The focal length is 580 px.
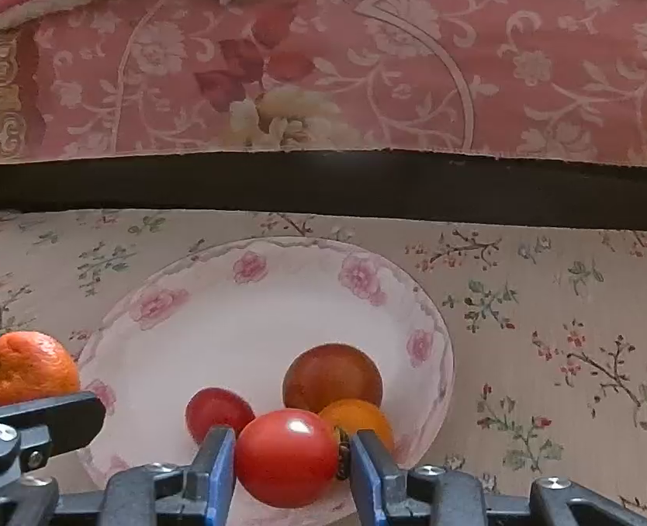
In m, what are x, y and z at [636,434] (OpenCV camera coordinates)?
(0.151, 0.079, 0.239)

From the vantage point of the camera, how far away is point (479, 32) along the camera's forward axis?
1.028 ft

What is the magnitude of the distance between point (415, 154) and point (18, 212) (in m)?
0.339

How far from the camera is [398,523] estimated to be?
0.306ft

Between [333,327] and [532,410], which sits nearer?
[532,410]

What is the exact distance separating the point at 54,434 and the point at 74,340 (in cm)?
19.7

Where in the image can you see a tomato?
(285,457)

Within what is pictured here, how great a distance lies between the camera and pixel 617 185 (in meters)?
0.327

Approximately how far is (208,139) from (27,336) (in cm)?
24.1

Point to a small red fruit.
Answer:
(219, 413)

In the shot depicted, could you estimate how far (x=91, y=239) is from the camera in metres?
0.411

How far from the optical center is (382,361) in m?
0.282

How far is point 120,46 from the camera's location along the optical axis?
0.373 m

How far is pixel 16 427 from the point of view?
5.29 inches

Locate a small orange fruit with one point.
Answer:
(356, 419)

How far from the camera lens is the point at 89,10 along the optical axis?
0.373 meters

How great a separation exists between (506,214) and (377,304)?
0.118 meters

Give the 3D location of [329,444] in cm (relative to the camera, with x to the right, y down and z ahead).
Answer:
(0.2, 4.4, 13.6)

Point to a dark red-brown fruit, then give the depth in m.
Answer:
(333, 378), 0.234 m

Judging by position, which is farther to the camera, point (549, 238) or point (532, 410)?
point (549, 238)

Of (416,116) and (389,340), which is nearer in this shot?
(389,340)
